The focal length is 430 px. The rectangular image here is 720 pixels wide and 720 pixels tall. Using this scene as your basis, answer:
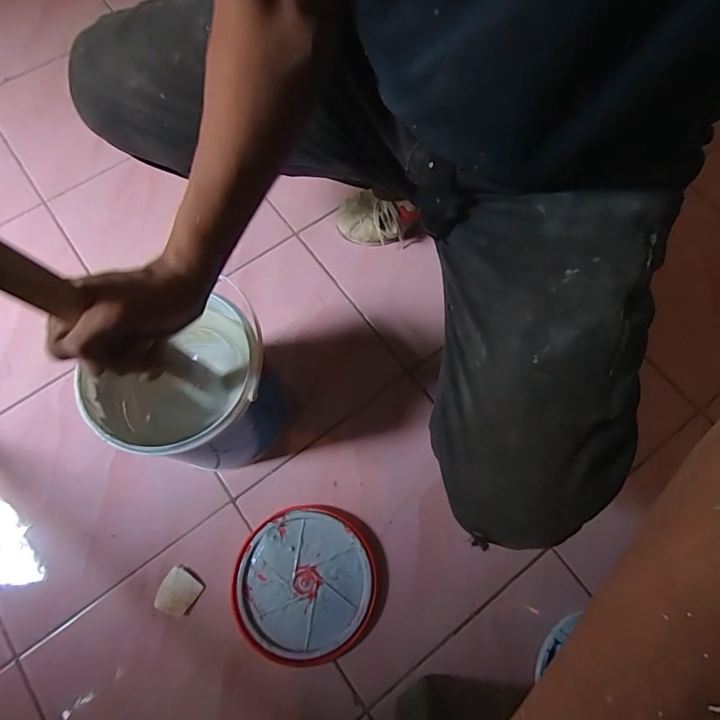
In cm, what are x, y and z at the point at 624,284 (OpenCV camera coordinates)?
(20.5, -5.8, 32.1)

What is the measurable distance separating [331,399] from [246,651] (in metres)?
0.331

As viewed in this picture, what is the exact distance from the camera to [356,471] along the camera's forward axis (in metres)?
0.581

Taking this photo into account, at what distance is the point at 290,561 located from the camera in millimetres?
536

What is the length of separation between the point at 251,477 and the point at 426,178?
17.01 inches

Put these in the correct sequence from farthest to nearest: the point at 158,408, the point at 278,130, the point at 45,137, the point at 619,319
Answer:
the point at 45,137 > the point at 158,408 > the point at 278,130 > the point at 619,319

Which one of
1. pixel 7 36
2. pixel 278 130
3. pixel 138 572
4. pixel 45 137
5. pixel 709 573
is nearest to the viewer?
pixel 709 573

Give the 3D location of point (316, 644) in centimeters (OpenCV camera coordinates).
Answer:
(-5.2, 34.6, 51.0)

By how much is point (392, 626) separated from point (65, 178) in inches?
34.51

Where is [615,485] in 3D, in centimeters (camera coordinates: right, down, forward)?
(19.8, 9.7, 31.7)

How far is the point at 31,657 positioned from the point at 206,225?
22.19 inches

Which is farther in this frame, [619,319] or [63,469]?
[63,469]

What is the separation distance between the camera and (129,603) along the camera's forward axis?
54.1 centimetres

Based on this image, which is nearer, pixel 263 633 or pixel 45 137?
pixel 263 633

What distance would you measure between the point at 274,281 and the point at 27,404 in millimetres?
389

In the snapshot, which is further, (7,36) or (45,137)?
(7,36)

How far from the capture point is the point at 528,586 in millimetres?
521

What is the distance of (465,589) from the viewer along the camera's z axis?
0.528 metres

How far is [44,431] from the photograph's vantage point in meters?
0.617

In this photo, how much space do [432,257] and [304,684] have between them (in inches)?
24.11

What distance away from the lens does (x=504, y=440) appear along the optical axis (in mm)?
314

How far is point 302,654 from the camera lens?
504 mm

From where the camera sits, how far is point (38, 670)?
518mm
